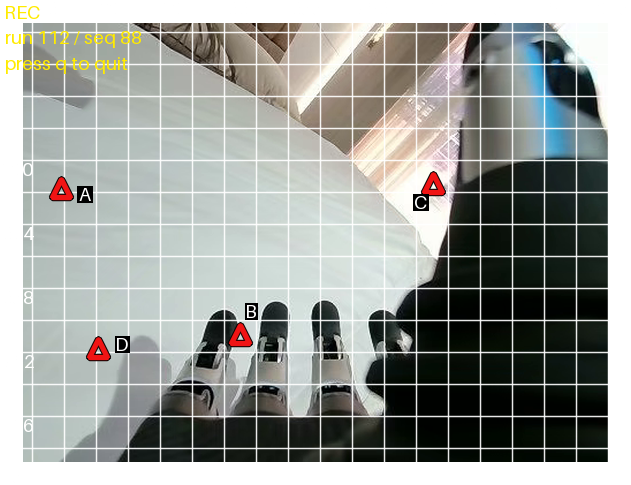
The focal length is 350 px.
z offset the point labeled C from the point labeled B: 270.7 centimeters
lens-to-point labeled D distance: 17.3 centimeters
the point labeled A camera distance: 22.7 centimeters
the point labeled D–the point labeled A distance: 11.9 centimeters
